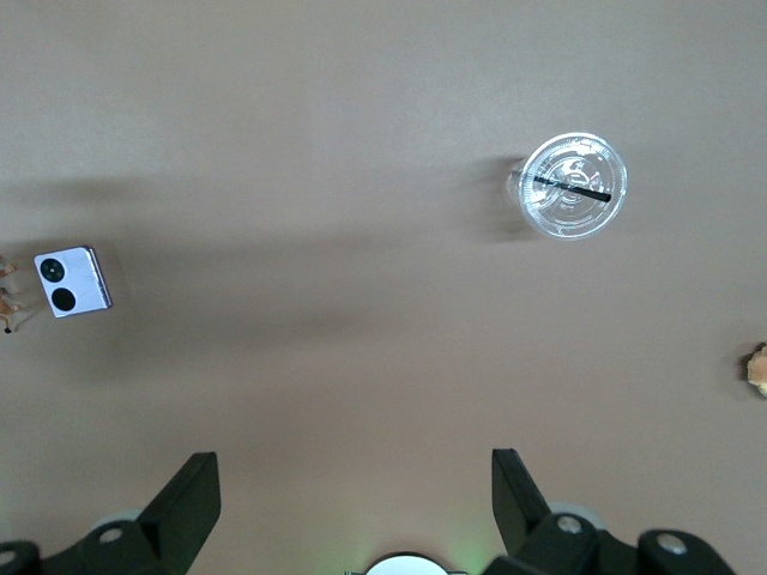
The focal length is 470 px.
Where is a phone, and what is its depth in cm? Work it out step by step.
Pixel: (73, 282)
Opposite edges: (62, 250), (83, 313)
Size in pixels = √((83 − 62)² + (313 − 250)²) = 66 px
Real size ≈ 8.4 cm
Distance = focal length × real size / size in pixels = 470 × 8.4 / 66 = 59.8 cm
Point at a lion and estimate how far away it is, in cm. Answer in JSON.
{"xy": [11, 300], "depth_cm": 62.5}
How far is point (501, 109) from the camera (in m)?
0.536
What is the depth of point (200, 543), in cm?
13.4
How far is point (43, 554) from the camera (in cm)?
72.7
